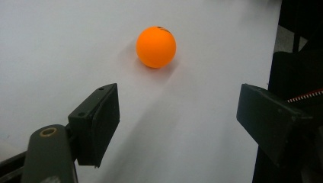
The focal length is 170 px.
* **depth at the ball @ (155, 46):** 15.0cm
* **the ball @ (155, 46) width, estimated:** 3.9cm
